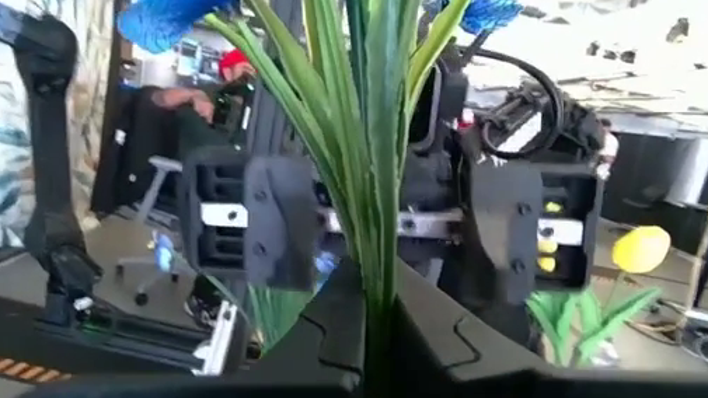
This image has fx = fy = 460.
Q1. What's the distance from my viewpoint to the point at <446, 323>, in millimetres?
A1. 74 mm

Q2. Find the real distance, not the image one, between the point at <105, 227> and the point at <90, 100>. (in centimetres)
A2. 96.3 cm

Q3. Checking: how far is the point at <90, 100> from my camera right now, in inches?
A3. 112.9 in

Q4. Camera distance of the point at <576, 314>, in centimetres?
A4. 45.8 cm

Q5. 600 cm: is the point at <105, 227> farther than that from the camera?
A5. No

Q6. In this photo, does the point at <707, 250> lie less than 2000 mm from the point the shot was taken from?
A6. No

